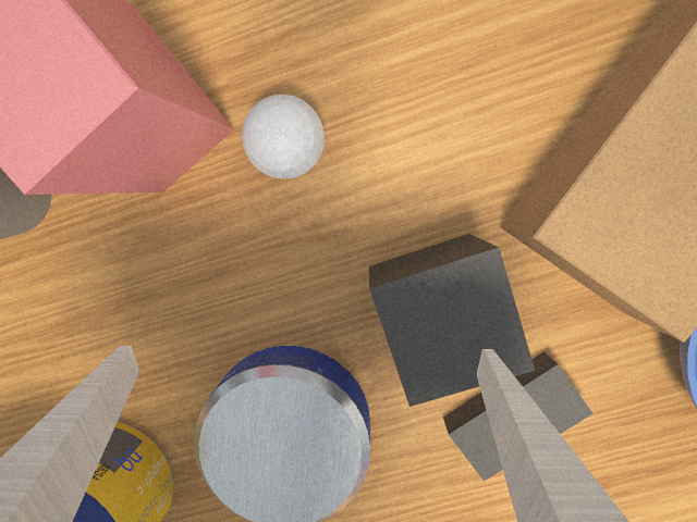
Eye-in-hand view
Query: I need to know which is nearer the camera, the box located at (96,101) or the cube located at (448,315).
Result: the box
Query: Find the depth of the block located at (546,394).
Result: 8.6 inches
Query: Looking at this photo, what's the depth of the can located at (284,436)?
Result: 8.2 inches
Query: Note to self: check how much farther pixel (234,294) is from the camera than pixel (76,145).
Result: 4.0 inches
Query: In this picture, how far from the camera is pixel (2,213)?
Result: 7.8 inches
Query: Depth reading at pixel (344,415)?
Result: 8.1 inches
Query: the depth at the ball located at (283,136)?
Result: 7.3 inches
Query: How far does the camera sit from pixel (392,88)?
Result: 8.5 inches
